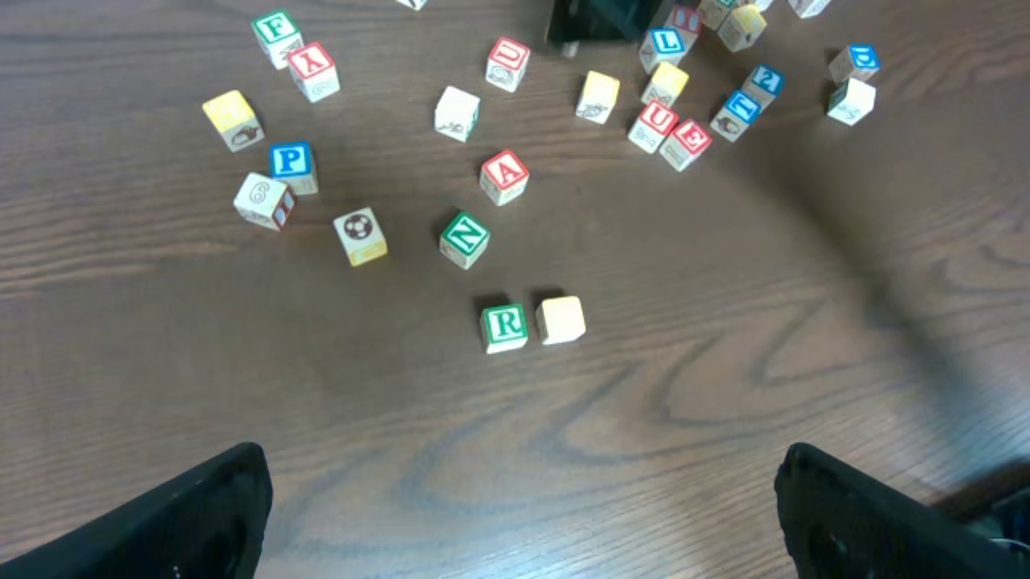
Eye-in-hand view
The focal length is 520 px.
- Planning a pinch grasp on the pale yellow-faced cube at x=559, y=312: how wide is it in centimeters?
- 3.6 cm
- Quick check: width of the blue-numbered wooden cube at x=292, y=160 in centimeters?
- 3.2 cm
